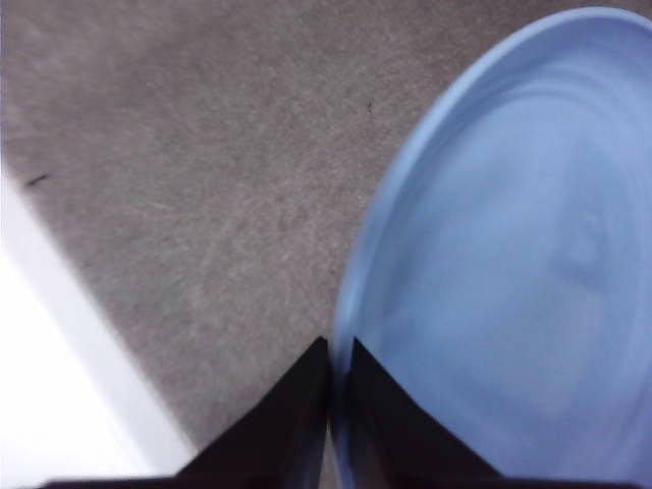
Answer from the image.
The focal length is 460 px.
point <550, 290> z distance from camera: 14.1 cm
estimated 3D distance, point <424, 212> to point <446, 339>: 3.8 cm
point <424, 212> depth from viewpoint: 12.6 cm
less depth (point <366, 304> vs point <261, 322>): Point <366, 304>
